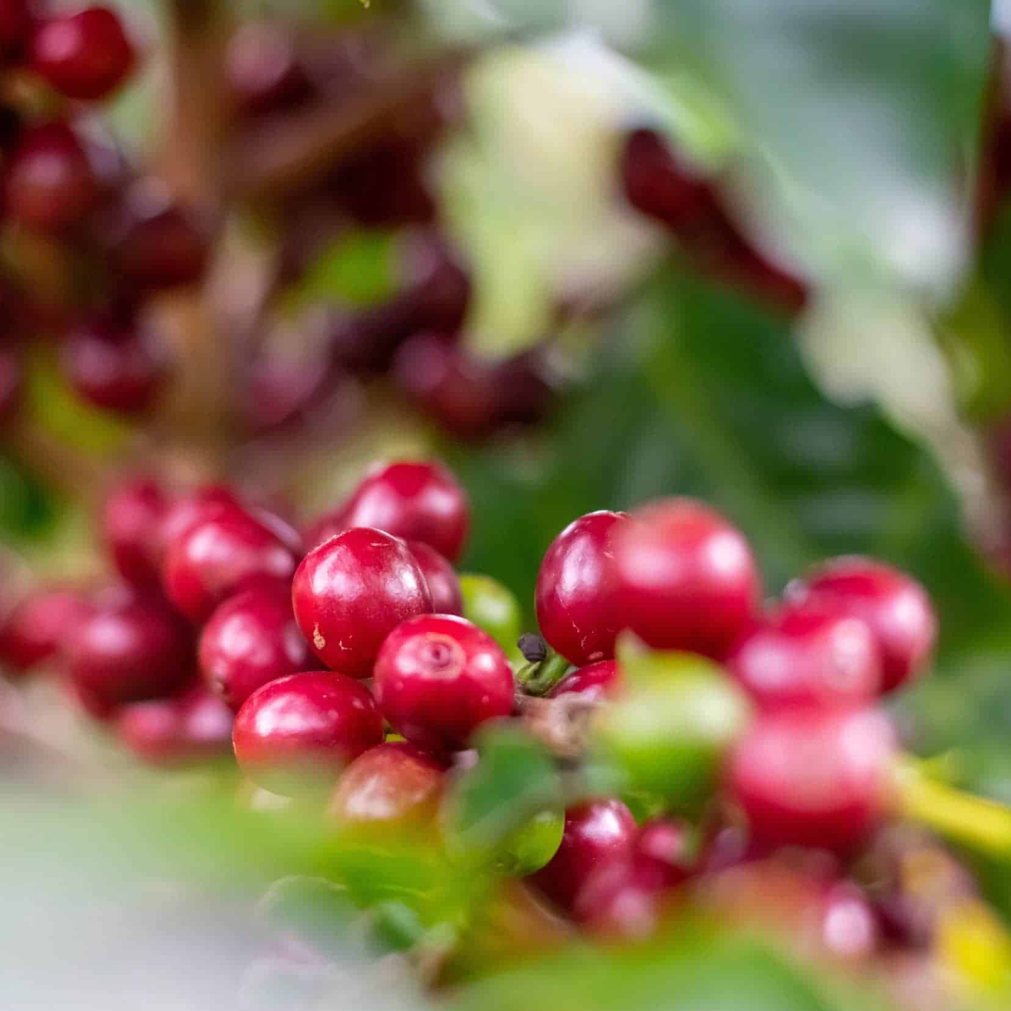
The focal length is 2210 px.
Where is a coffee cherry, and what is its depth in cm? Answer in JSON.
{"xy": [814, 777], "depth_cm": 19.2}
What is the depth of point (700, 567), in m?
0.210
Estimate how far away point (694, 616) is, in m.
0.211
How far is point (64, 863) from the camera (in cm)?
16.8
